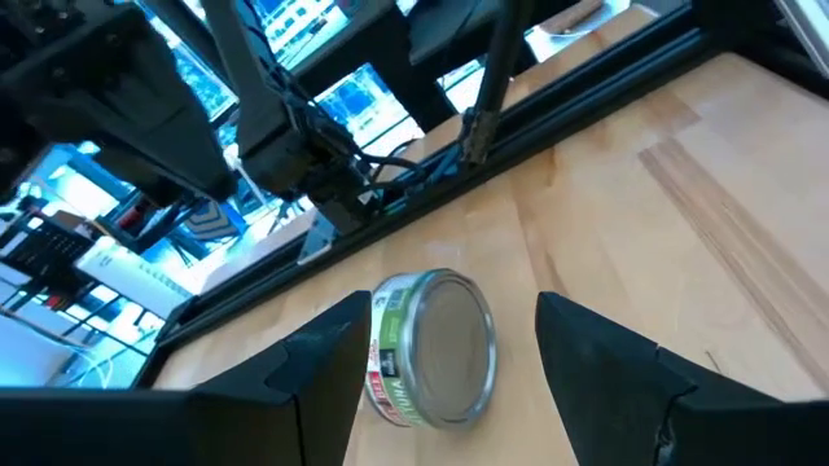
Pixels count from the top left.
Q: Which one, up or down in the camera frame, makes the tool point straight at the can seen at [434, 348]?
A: down
